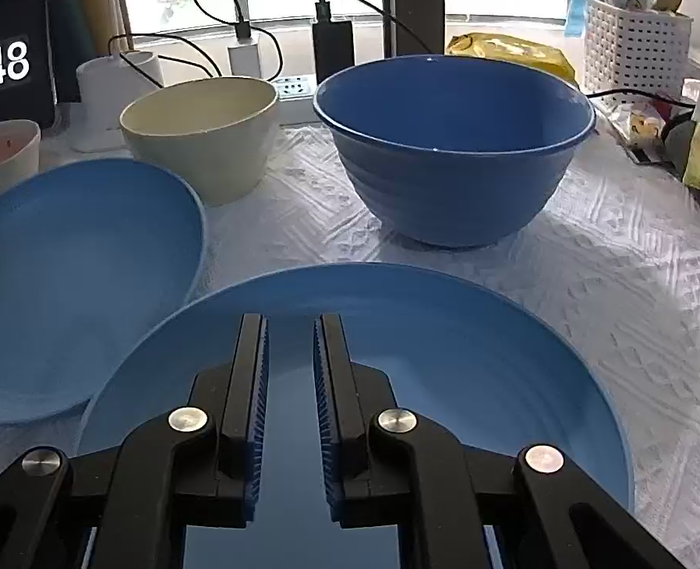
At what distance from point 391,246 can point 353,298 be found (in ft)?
0.241

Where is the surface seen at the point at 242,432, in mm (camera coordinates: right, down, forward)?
(-18, 26, 79)

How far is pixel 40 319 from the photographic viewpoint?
0.228m

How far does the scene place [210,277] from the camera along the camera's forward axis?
26.8 centimetres

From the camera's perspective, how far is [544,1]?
70.67 inches

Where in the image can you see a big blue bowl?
(452,152)

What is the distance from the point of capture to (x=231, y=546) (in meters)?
0.149

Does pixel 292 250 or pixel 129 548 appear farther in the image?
pixel 292 250

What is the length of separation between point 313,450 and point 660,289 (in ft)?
0.695

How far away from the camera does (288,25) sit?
180.0cm

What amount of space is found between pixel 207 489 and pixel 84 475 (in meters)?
0.021

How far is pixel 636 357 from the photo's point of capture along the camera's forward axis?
20.9 cm

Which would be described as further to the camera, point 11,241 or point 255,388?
point 11,241

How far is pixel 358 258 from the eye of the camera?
0.916 ft

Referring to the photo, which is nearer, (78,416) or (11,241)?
(78,416)

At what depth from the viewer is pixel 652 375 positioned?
0.200m

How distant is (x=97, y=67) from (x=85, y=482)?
0.482 meters

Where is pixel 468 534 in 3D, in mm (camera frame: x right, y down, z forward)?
(17, 35, 59)
